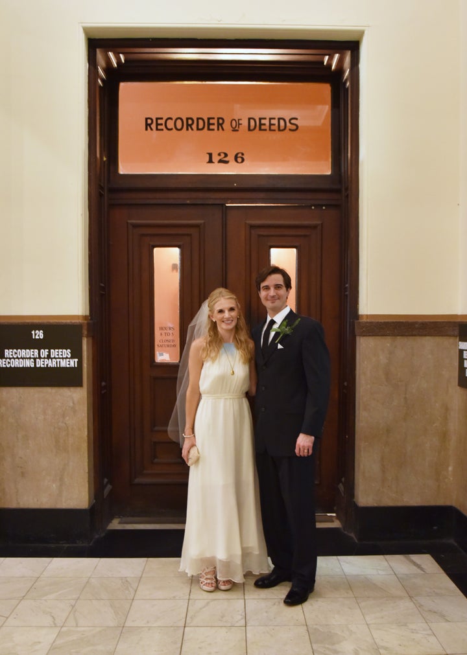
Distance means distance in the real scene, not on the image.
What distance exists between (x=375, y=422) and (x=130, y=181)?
8.48ft

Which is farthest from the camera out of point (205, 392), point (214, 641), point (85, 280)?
point (85, 280)

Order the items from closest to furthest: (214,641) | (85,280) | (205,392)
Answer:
(214,641) < (205,392) < (85,280)

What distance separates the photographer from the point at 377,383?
12.0ft

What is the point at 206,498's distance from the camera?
304 cm

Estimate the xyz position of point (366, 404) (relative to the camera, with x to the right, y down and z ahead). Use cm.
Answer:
(94, 55, 366)

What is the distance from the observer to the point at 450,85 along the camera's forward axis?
360 cm

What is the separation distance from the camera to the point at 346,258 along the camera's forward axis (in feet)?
12.8

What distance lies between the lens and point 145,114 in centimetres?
404

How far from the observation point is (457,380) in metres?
3.65

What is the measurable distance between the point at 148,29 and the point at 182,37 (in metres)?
0.24

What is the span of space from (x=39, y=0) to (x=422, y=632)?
4503mm

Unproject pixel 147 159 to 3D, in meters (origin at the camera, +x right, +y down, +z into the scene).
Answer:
(-0.67, -1.32, 4.05)

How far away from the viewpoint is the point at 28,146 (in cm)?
357

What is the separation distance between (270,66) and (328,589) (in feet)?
12.0

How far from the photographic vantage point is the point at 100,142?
152 inches

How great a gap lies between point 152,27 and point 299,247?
1853 mm

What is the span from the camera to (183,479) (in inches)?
161

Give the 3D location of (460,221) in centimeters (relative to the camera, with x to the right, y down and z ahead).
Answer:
(159, -74, 362)

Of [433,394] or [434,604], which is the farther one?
[433,394]

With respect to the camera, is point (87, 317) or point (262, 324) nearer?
point (262, 324)

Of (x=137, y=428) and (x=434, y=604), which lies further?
(x=137, y=428)

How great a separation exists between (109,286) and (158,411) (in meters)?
1.06
